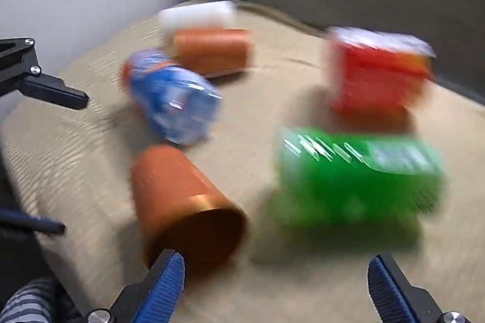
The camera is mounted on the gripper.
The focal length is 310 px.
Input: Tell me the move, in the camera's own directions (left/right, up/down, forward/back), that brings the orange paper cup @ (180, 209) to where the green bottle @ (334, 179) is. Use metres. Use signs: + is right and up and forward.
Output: (+0.088, +0.016, +0.030)
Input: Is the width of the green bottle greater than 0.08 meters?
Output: no
